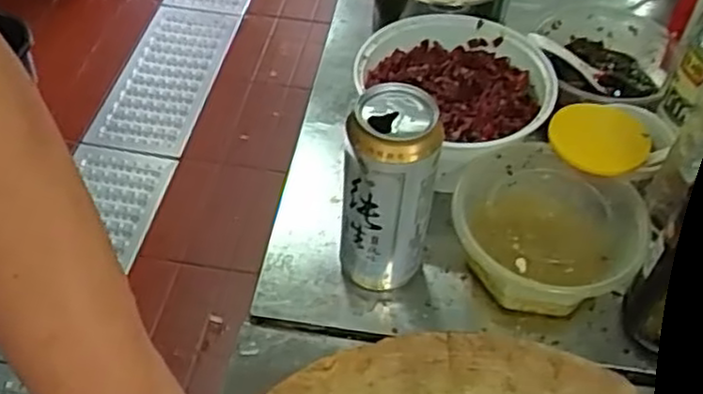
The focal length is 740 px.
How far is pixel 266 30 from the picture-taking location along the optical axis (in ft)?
6.918

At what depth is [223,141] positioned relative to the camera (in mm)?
1855

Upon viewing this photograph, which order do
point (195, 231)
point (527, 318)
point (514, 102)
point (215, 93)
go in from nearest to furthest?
point (527, 318) < point (514, 102) < point (195, 231) < point (215, 93)

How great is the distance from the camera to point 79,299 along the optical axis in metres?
0.374

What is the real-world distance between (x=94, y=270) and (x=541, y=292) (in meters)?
0.304

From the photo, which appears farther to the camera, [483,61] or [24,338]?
[483,61]

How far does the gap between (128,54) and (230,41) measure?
287 millimetres

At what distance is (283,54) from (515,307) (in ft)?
5.241

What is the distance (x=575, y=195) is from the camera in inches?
22.73

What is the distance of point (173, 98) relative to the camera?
76.45 inches

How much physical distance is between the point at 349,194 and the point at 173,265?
112.9 cm

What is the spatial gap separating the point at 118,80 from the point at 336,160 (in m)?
1.426

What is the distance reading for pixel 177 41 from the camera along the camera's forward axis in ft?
6.889

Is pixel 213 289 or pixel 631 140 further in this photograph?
pixel 213 289

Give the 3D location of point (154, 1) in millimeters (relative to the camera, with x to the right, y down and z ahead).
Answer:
(-608, -605, 2278)

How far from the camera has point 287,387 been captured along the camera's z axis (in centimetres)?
46.3

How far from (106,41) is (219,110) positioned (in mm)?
396

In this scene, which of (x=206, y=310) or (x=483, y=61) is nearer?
(x=483, y=61)

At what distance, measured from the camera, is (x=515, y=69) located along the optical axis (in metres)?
0.670

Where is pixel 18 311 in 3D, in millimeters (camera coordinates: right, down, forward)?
(-161, 56, 357)

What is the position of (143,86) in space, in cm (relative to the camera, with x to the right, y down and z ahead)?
(-55.6, -29.5, 196.8)

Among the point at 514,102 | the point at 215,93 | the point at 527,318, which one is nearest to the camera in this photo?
the point at 527,318

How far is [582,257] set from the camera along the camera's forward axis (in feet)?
1.757
